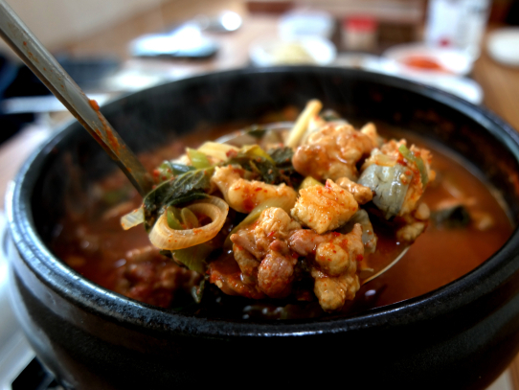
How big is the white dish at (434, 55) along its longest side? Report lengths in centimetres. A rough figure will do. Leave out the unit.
11
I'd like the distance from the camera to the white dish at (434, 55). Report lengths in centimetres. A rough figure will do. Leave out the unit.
70
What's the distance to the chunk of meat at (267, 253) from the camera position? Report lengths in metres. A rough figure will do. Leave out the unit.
0.23
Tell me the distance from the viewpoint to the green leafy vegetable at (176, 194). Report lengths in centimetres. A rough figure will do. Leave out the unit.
25
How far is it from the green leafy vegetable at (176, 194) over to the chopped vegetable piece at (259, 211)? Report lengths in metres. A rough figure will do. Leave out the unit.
0.04
